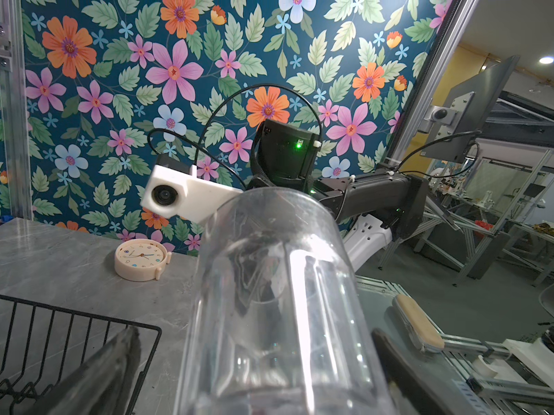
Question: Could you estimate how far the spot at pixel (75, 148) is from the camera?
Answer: About 59.1cm

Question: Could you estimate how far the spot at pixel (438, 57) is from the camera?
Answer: About 65.0cm

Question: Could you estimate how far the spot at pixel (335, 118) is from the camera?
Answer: About 68.2cm

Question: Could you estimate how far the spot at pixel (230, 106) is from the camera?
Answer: About 62.6cm

